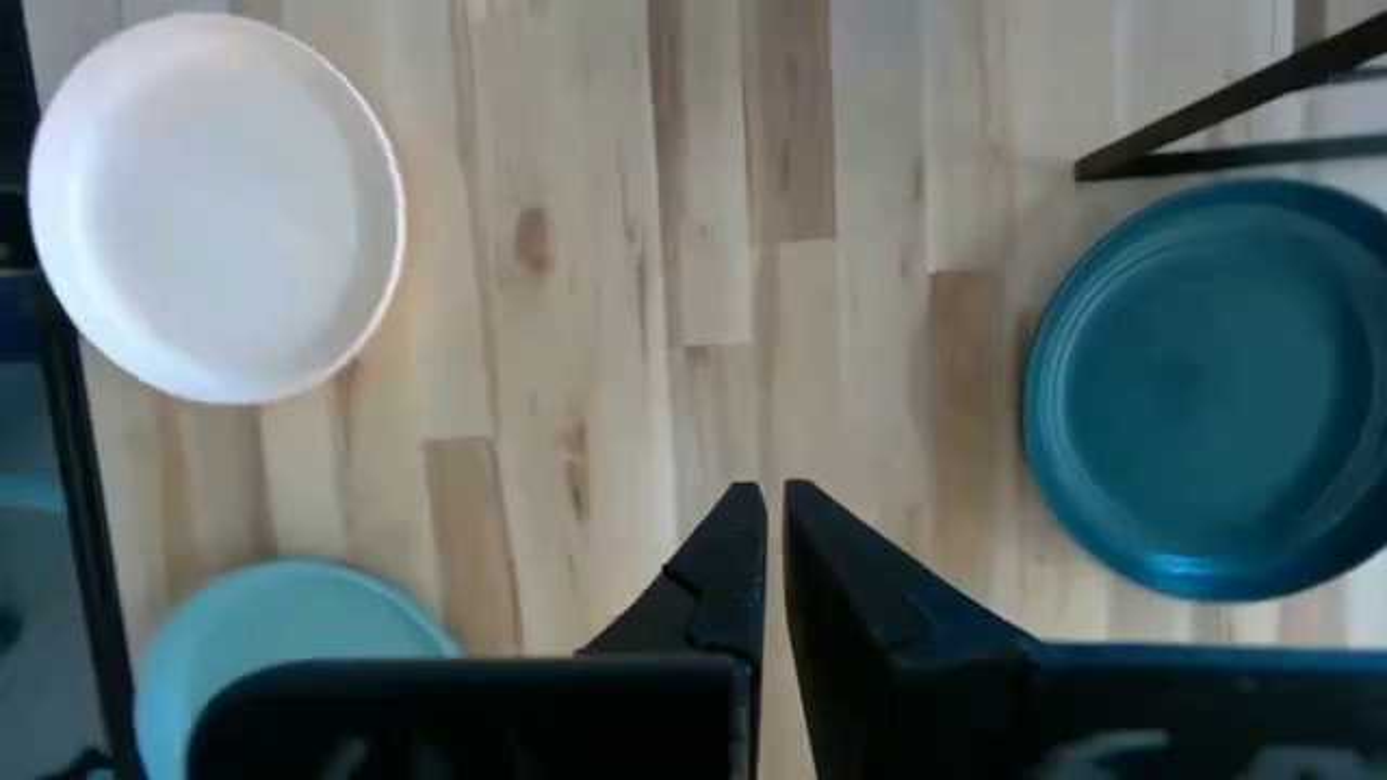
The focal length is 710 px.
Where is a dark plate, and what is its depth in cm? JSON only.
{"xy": [1206, 369], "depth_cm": 34.4}
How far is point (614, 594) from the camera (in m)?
0.378
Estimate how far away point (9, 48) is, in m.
0.353
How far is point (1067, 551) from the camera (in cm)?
36.4
